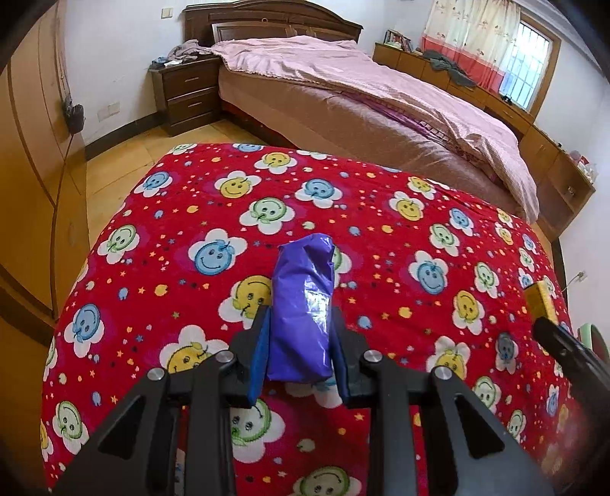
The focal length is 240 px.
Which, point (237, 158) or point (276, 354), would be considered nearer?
point (276, 354)

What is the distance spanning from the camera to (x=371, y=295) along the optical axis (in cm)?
14.8

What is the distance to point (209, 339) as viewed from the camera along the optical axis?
11.7 centimetres

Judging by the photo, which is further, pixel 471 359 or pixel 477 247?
pixel 477 247

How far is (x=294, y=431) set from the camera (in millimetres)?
92

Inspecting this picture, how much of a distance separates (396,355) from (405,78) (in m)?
2.041

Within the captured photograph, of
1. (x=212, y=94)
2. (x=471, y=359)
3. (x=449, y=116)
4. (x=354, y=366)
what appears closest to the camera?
(x=354, y=366)

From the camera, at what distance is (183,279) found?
13.7 cm

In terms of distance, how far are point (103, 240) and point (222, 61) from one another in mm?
1608

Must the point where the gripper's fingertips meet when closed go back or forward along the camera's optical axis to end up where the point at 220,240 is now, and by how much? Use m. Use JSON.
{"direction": "forward", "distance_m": 0.028}

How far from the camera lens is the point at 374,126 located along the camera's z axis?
738 mm

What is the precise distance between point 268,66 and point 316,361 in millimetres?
1401

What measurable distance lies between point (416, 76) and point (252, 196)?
130.48 inches

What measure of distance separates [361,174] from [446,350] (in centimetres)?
18.1

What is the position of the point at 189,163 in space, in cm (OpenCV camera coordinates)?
(-11.7, -9.2, 21.1)

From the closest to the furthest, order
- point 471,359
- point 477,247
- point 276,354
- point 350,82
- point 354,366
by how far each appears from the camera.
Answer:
1. point 354,366
2. point 276,354
3. point 471,359
4. point 477,247
5. point 350,82

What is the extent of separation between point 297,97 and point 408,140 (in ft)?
1.805

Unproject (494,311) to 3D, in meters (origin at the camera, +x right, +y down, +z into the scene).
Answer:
(0.168, 0.051, 0.149)

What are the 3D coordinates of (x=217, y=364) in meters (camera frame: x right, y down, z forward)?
(-0.029, 0.038, 0.069)

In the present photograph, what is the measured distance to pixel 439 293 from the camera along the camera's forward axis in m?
0.154

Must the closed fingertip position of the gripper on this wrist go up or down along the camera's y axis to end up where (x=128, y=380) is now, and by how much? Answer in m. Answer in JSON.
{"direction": "down", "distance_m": 0.039}

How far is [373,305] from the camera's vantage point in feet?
0.472

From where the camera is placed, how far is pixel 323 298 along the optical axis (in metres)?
0.111

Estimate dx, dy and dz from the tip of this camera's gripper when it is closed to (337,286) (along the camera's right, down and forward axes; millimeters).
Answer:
(23, -13, 19)

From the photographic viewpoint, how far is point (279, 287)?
0.114m

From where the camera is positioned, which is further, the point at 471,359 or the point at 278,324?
the point at 471,359

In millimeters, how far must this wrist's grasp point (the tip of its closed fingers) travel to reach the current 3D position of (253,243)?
62
